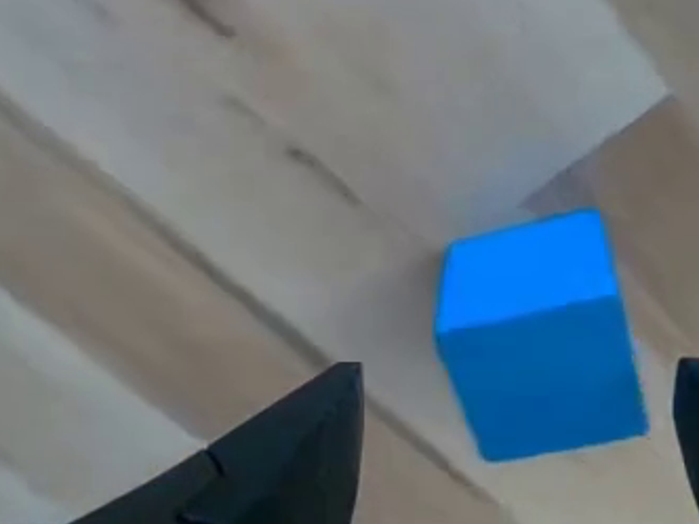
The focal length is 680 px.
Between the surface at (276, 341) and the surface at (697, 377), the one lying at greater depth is the surface at (276, 341).
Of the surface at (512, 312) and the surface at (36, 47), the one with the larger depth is the surface at (36, 47).
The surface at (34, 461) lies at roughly 19 centimetres from the camera.
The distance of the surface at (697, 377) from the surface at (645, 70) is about 5 centimetres.
